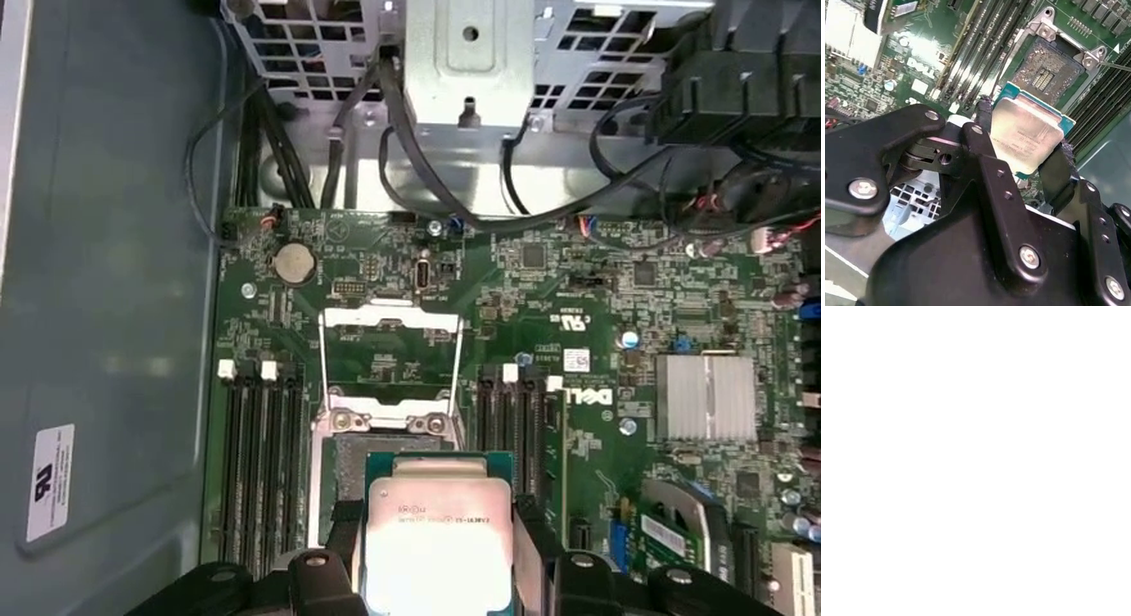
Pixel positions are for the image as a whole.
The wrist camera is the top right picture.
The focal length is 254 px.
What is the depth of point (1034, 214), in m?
0.087
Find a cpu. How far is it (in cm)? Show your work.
Location: (1027, 130)
Edges: (992, 113), (1051, 153)
Size in pixels = √((1051 − 992)² + (153 − 113)²) = 71 px
True size ≈ 4.3 cm
Depth = focal length × true size ÷ size in pixels = 254 × 4.3 ÷ 71 = 15.4 cm
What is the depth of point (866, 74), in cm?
23.8
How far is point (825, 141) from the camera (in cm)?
6.6
